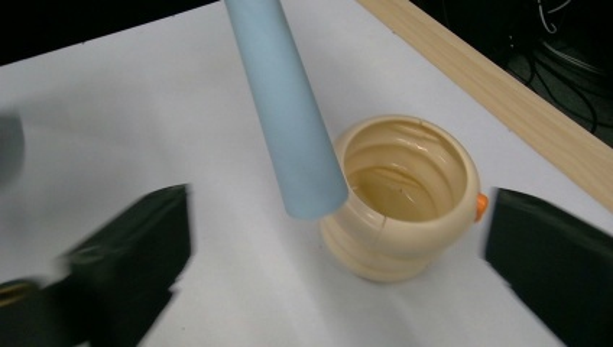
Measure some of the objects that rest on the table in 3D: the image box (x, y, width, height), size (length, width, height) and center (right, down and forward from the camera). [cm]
1. beige ceramic mug: [320, 116, 167, 166], [9.5, 9.2, 10.1], [6.1, 2.6, 23.8] cm

